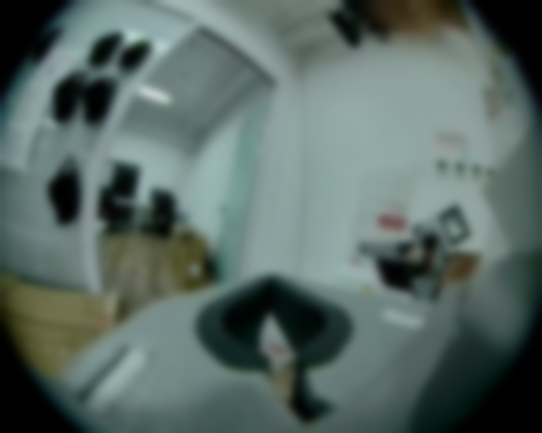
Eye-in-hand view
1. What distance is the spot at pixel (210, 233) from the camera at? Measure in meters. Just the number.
1.98
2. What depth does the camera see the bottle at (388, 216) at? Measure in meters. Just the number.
0.40
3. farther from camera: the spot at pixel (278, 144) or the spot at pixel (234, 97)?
spot at pixel (234, 97)
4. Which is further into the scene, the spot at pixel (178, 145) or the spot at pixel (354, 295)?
spot at pixel (178, 145)
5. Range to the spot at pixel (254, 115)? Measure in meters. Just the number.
1.16
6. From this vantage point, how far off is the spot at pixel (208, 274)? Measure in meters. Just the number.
1.72
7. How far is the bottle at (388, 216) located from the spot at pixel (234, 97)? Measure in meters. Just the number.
3.45
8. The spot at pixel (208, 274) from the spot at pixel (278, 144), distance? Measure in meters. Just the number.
1.96
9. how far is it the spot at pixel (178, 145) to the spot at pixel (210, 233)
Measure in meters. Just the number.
3.28
